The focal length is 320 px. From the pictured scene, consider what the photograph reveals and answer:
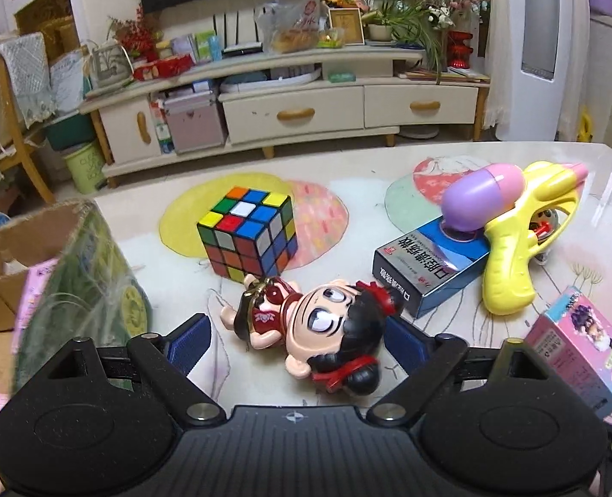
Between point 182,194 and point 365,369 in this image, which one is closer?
point 365,369

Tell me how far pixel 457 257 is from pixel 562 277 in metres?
0.114

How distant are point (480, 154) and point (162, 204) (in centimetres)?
38.1

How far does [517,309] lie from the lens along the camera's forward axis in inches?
6.67

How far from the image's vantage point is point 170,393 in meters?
0.067

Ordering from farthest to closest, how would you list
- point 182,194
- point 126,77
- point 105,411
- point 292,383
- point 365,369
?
point 126,77, point 182,194, point 292,383, point 365,369, point 105,411

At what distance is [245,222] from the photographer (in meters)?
0.192

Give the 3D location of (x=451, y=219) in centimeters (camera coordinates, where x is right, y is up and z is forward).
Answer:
(9.5, 2.0, 19.6)

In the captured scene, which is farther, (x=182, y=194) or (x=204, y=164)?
(x=204, y=164)

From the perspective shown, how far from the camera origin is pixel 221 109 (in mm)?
1089

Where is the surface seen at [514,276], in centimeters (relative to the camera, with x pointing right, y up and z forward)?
(13.1, -1.7, 17.0)

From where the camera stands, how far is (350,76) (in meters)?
1.056

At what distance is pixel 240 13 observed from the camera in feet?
3.507

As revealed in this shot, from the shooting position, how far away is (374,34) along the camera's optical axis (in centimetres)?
107.5

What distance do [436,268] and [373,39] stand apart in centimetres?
128.0

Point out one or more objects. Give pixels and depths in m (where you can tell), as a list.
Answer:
- blue box [431, 266]: 0.186 m
- cardboard box [29, 271]
- cartoon doll [316, 326]
- TV cabinet [299, 100]: 1.070 m

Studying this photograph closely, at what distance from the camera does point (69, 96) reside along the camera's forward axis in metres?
1.012

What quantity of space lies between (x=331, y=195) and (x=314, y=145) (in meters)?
1.014
